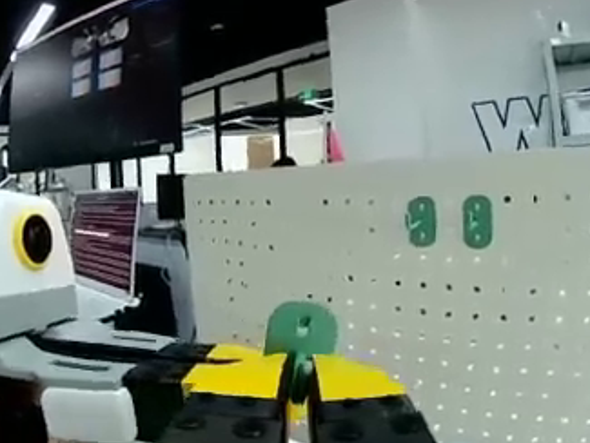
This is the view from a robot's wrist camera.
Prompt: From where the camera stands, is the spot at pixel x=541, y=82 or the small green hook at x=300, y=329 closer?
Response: small green hook at x=300, y=329

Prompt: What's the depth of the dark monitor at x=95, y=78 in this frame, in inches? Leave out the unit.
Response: 27.3

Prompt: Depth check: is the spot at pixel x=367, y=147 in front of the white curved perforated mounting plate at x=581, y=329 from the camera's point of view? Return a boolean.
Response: False

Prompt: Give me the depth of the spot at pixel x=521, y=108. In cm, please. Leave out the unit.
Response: 229.8

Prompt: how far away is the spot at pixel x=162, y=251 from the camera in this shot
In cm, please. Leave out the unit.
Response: 276.3

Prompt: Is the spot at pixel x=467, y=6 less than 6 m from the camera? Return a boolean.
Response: True

